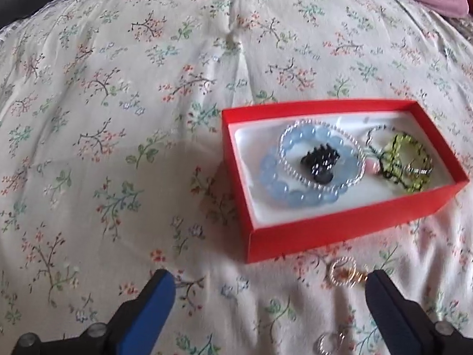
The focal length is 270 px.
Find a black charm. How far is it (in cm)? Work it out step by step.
Position in the image: (318, 161)
Opposite edges: (310, 174), (337, 152)
Size in pixels = √((337 - 310)² + (174 - 152)²) = 35 px
Physical size ≈ 2.3 cm
Depth = focal length × physical size / size in pixels = 270 × 2.3 / 35 = 17.7 cm
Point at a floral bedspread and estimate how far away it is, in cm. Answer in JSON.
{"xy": [86, 179], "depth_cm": 19.4}
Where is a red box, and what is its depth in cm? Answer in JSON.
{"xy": [300, 235], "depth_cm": 16.2}
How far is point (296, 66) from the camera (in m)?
0.282
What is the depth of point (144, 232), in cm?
18.0
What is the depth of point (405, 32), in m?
0.337
